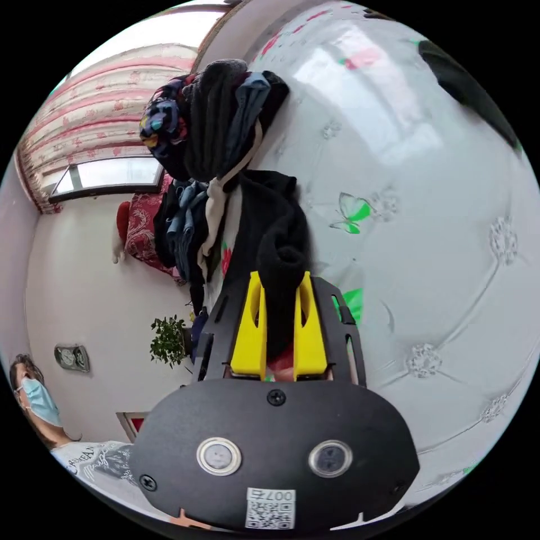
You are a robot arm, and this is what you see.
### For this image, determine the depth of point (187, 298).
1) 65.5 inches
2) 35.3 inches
1

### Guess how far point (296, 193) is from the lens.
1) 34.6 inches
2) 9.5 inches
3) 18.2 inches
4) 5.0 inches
2

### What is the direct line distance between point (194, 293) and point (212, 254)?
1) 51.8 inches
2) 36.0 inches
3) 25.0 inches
3

